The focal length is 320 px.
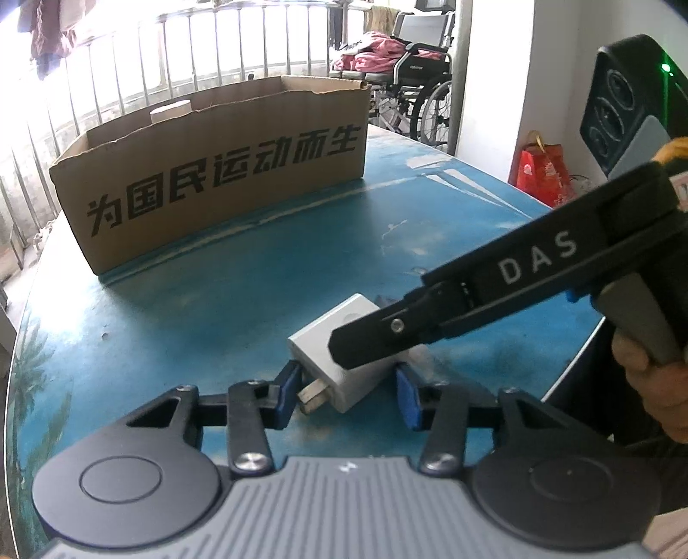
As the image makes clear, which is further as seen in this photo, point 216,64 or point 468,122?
point 216,64

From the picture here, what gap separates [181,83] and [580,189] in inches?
88.12

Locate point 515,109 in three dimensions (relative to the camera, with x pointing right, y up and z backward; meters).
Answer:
(0.638, 0.713, -0.967)

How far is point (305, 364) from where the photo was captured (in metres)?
0.149

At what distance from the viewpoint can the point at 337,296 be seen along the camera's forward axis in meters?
0.221

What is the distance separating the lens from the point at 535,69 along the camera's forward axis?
0.840 metres

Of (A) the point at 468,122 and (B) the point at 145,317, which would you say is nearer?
(B) the point at 145,317

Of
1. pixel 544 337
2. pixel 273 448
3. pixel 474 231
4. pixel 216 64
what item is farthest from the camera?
pixel 216 64

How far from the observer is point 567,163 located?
1274mm

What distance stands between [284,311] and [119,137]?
1.232 feet

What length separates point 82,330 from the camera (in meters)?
0.190

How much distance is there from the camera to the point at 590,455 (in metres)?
0.050

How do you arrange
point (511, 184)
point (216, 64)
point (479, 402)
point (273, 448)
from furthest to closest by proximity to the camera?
point (216, 64)
point (511, 184)
point (273, 448)
point (479, 402)

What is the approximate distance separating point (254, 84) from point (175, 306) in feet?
1.253

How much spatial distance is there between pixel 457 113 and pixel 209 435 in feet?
5.310

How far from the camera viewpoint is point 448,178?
38.0 cm

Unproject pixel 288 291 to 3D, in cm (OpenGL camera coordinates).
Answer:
(-4.3, 0.1, -22.4)

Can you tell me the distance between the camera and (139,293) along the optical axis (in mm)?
222

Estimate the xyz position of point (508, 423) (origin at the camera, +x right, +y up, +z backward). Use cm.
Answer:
(4.1, -3.4, -7.1)

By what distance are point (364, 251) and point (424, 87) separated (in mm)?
1489

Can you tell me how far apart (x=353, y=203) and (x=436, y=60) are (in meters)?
1.518

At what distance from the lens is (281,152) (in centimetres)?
28.0

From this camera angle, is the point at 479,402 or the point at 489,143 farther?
the point at 489,143
